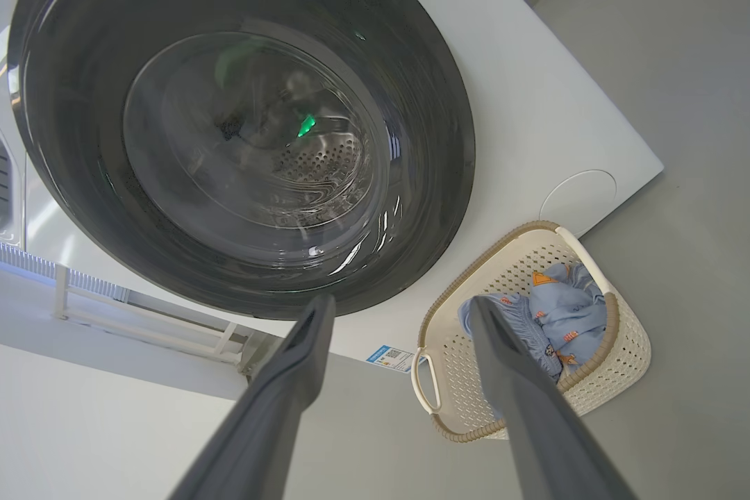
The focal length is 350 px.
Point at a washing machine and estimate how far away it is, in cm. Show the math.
Position in the image: (276, 151)
Endpoints: (12, 179), (649, 179)
Apparent span = 649 - 12 = 637 px
True span ≈ 79.7 cm
Depth = focal length · true span / apparent span = 350 · 79.7 / 637 = 43.8 cm
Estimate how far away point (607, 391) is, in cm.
36.2
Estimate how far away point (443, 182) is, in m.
0.381
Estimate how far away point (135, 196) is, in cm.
41.0
